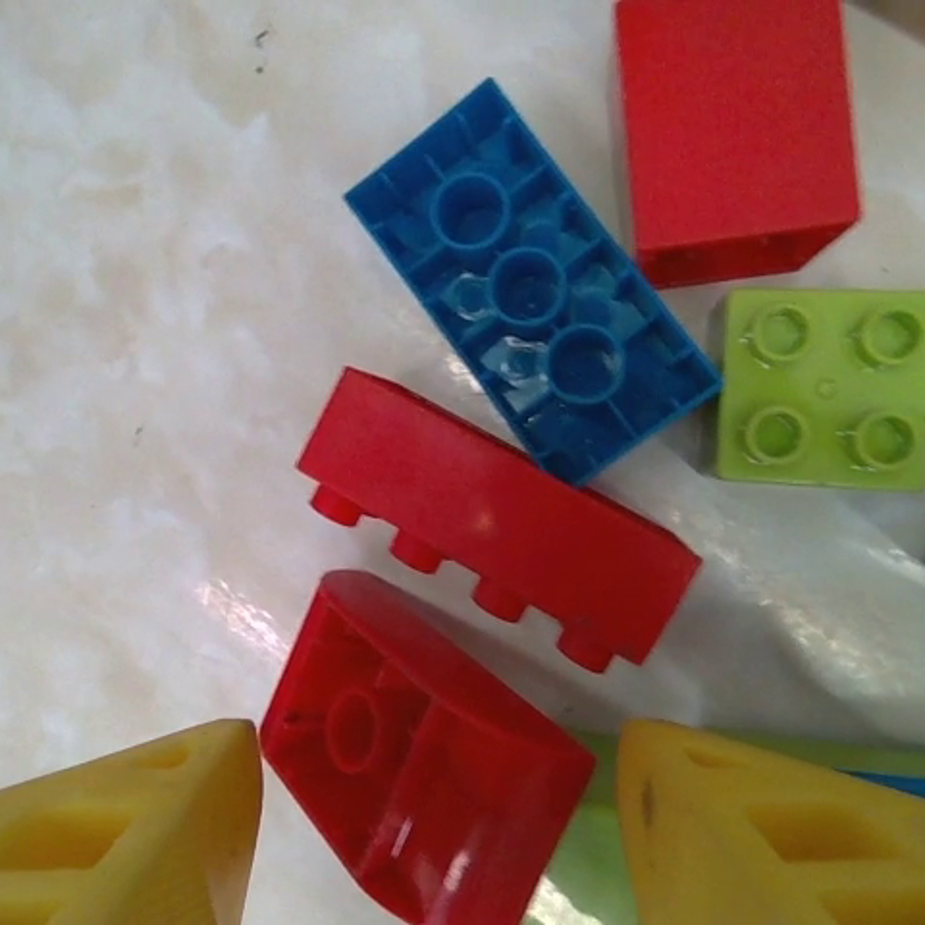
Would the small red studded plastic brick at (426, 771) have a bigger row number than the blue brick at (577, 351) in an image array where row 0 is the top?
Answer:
Yes.
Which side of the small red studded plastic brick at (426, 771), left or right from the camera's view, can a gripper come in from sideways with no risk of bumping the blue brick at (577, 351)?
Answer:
Left.
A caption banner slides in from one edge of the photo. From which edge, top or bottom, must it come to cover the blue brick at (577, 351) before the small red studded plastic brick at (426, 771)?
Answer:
Top.
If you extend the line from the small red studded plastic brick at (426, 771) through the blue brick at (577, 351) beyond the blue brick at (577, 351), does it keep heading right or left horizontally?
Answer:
Right.
